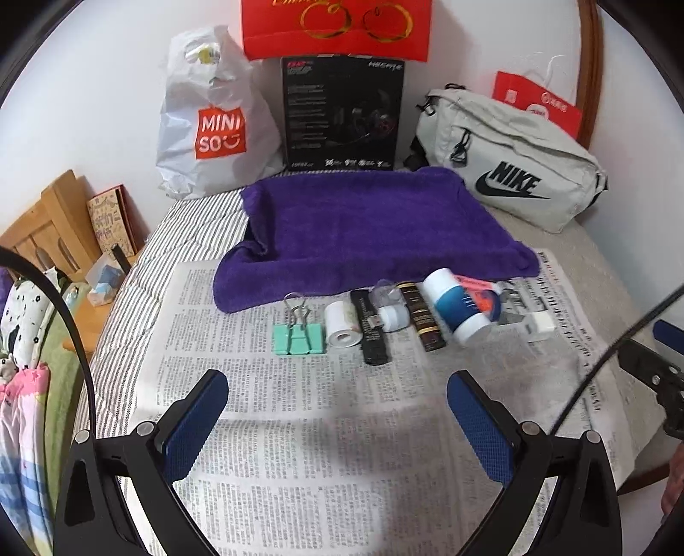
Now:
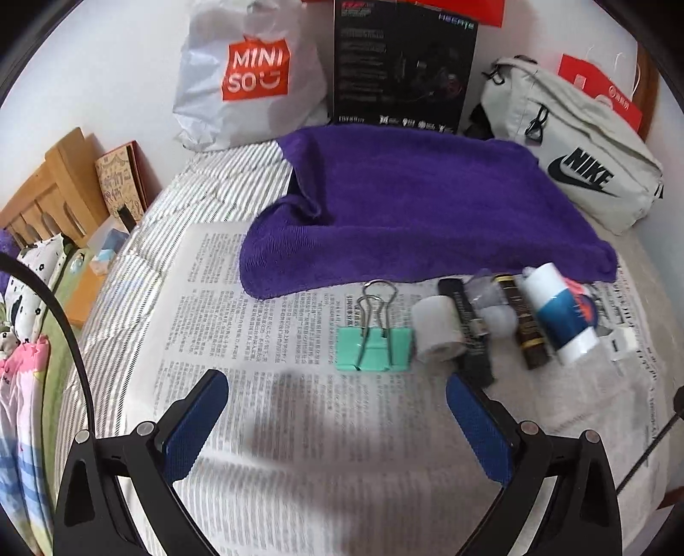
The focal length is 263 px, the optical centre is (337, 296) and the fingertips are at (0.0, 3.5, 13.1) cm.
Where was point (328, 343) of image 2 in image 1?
[271, 339]
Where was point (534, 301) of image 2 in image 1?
[430, 299]
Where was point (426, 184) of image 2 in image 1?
[359, 218]
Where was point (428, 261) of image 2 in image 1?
[340, 280]
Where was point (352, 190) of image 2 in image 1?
[296, 230]
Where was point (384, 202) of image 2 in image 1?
[320, 238]
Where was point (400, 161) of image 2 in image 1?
[337, 200]
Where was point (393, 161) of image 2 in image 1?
[331, 202]
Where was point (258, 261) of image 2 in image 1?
[224, 288]
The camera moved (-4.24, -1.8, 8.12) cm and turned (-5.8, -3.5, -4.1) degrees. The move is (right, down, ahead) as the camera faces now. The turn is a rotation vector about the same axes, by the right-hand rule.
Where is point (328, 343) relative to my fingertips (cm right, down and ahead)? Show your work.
Match in image 1: (271, 339)
Lens distortion: too large to triangulate
Depth by eye ≈ 15.8 cm
Right of the camera = (x − centre x) × depth ÷ focal length = (328 − 337) × 15.8 ÷ 263 = -0.5 cm
Down from the camera = (y − centre y) × depth ÷ focal length = (343 − 296) × 15.8 ÷ 263 = 2.8 cm
Offset = (right, down, depth) − fingertips = (-0.5, 2.8, 15.8) − (0.0, 3.5, 13.1) = (-0.5, -0.7, 2.7) cm
Is that point where the fingertips would close? no
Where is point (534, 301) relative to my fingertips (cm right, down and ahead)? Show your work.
Match in image 1: (430, 299)
Lens distortion: too large to triangulate
Depth by eye ≈ 16.0 cm
Right of the camera ≈ 15.0 cm
Down from the camera ≈ 0.4 cm
Offset = (right, down, depth) − fingertips = (15.0, 0.4, 16.0) − (0.0, 3.5, 13.1) = (15.0, -3.1, 2.9) cm
Is that point where the fingertips would close? no
